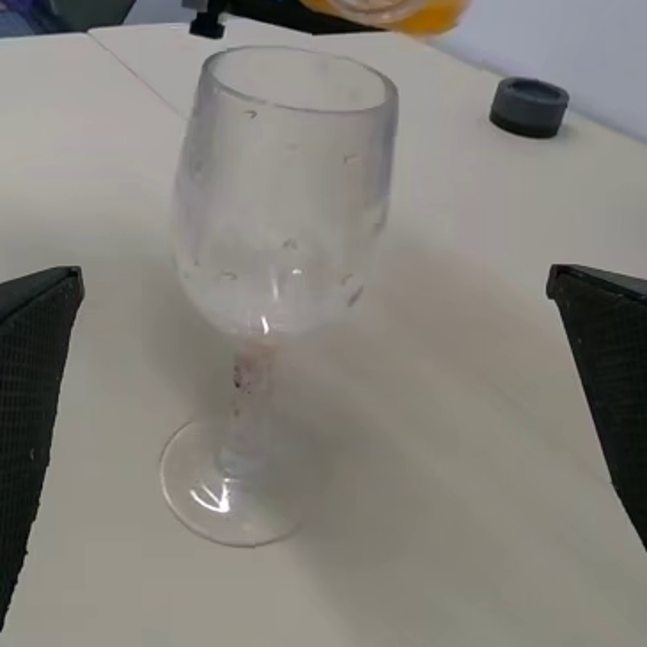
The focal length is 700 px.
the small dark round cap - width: 5.9 centimeters
